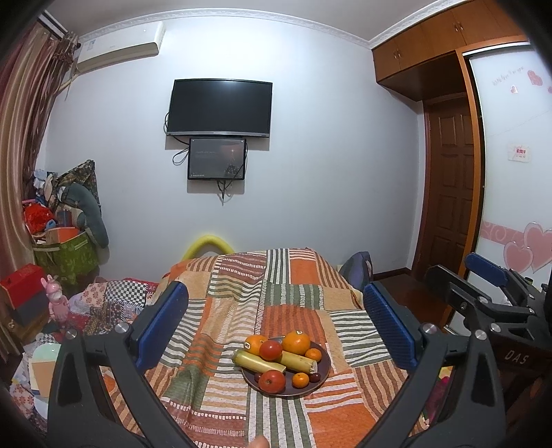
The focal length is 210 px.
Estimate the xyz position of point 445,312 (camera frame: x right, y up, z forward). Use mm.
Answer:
(1153, -618, 1013)

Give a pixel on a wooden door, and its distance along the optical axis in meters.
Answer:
[448, 186], 1.553 meters

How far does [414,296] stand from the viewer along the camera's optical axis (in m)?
1.684

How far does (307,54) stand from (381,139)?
1.022 m

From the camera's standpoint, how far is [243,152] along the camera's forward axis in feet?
4.460

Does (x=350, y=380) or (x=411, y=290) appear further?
(x=411, y=290)

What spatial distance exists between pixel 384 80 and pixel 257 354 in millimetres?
2230

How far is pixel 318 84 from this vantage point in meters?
1.458

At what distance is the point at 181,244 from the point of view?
57.04 inches

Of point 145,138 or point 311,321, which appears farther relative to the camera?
point 145,138

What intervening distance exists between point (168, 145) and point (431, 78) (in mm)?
2234

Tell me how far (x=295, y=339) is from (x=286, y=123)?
1.448 metres

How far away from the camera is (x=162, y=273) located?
4.741 ft

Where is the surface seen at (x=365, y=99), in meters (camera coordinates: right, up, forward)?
(0.814, 1.131, 1.585)

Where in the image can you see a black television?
[219,107]

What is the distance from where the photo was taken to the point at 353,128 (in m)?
1.610

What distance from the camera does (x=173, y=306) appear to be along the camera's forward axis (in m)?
0.094

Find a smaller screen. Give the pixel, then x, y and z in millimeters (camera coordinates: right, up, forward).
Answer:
(217, 159), at (-396, 420, 1324)

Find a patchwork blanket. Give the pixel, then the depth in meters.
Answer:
[293,299], 0.650 meters

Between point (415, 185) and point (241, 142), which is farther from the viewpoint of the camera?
point (415, 185)

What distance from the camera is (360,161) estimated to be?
1.685 m
